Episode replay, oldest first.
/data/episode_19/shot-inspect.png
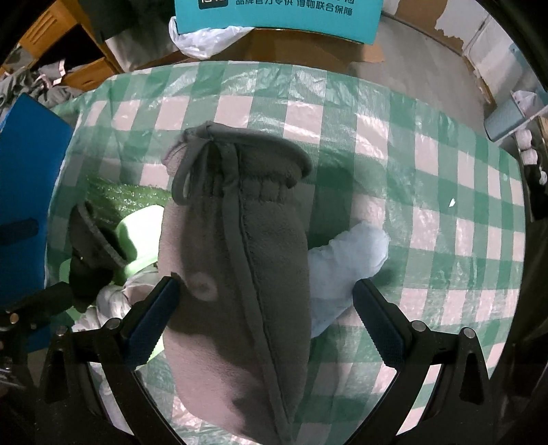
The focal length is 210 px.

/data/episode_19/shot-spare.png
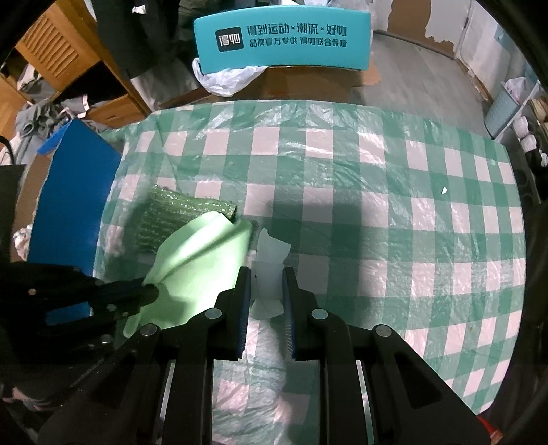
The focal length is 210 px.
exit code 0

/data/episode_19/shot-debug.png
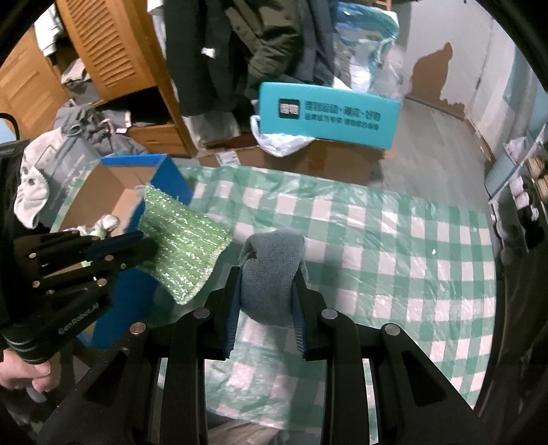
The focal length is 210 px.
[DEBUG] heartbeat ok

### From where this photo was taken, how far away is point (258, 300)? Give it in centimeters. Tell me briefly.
Point (258, 300) is at a depth of 10.4 cm.

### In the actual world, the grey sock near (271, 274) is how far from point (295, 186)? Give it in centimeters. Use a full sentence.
The estimated distance from point (295, 186) to the grey sock near (271, 274) is 27.0 cm.

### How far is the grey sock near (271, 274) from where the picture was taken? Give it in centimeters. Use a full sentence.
The grey sock near (271, 274) lies at roughly 10.5 cm from the camera.

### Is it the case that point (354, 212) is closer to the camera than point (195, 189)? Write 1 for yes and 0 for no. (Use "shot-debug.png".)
1

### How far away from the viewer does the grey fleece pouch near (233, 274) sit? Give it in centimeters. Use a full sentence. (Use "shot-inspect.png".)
The scene depth at the grey fleece pouch near (233, 274) is 9.1 cm.

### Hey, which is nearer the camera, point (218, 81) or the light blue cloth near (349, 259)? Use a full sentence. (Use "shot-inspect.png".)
Between point (218, 81) and the light blue cloth near (349, 259), the one closer to the camera is the light blue cloth near (349, 259).

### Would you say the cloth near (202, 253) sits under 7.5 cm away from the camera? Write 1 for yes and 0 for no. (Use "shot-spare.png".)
0

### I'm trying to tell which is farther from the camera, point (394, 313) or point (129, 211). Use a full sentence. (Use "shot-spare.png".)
Of point (394, 313) and point (129, 211), the more distant from the viewpoint is point (129, 211).

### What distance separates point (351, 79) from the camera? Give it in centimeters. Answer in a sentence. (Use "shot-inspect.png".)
The distance between the camera and point (351, 79) comes out to 14.4 cm.

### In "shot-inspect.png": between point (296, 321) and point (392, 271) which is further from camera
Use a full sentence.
From the camera's viewpoint, the farther of point (296, 321) and point (392, 271) is point (392, 271).

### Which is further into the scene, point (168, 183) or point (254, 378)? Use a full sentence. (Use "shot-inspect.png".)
Checking point (168, 183) against point (254, 378), the farther from the camera turns out to be point (168, 183).

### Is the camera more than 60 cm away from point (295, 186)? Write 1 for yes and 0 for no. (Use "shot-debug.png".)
0

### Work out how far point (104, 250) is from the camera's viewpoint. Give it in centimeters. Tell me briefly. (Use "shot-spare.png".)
The z-distance from the camera to point (104, 250) is 21.0 cm.

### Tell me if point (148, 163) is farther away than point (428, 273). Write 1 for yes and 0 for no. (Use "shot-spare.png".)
1

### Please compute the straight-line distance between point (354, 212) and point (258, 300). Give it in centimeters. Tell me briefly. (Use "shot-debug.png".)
The estimated distance from point (258, 300) to point (354, 212) is 27.7 cm.

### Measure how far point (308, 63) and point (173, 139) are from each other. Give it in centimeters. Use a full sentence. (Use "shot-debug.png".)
Point (173, 139) lies at a distance from point (308, 63) of about 69.5 cm.

